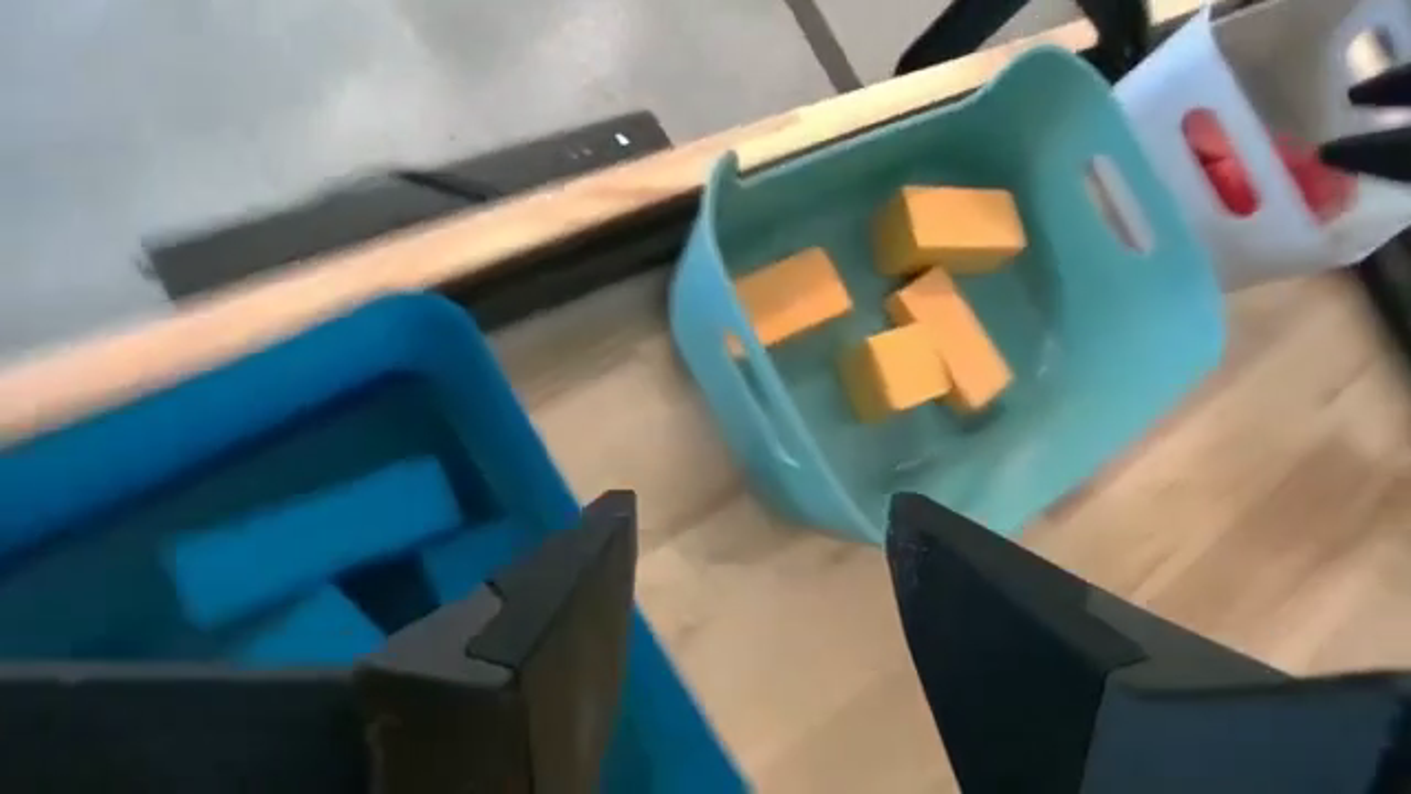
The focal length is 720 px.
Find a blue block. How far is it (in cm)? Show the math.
Location: (243, 563)
Edges: (298, 500), (328, 578)
Span in the image = sqrt((328 - 298)^2 + (578 - 500)^2) = 84 px
Actual span: about 2.4 cm
Depth = focal length * actual span / span in the image = 720 * 2.4 / 84 = 20.6 cm
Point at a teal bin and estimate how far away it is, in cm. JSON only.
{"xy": [1099, 312], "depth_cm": 32.3}
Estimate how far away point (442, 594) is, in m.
0.21
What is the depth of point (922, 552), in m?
0.09
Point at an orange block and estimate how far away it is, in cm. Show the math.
Location: (894, 373)
Edges: (846, 390), (934, 354)
Span in the image = sqrt((934 - 846)^2 + (390 - 354)^2) = 95 px
Actual span: about 3.7 cm
Depth = focal length * actual span / span in the image = 720 * 3.7 / 95 = 28.0 cm
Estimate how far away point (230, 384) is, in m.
0.18
